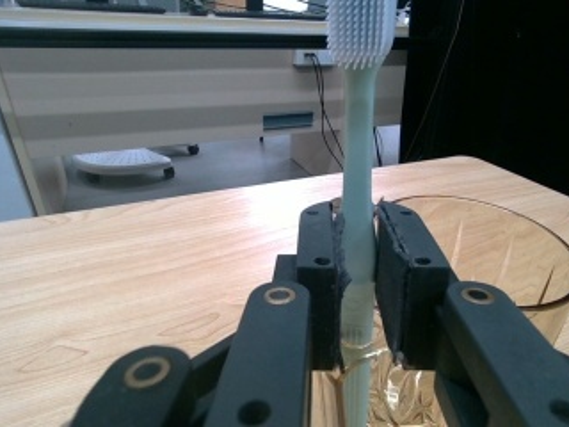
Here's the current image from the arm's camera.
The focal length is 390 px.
### Give me the difference in range between the spot at <233, 145> and the spot at <111, 258>, the first being farther.
(1) 2.1 meters (2) 1.1 meters
1

### Give me the difference in range between the spot at <80, 59> and the spot at <340, 182>, the first being farther.
(1) 0.4 meters (2) 0.8 meters
2

### Find the distance between the spot at <532, 63> and the camera.
(1) 5.2 meters (2) 1.2 meters (3) 3.1 meters (4) 1.9 meters
2

### What depth would a depth sensor at the camera report for the spot at <432, 29>?
(1) 1.2 meters (2) 0.7 meters (3) 4.3 meters (4) 2.3 meters
1

### what is distance of the spot at <18, 134> to the camera
(1) 8.1 meters (2) 1.2 meters (3) 4.3 meters (4) 2.3 meters
2

### how far is the spot at <340, 182> from the spot at <18, 134> in real life
(1) 2.0 meters (2) 3.4 meters (3) 1.2 meters
3

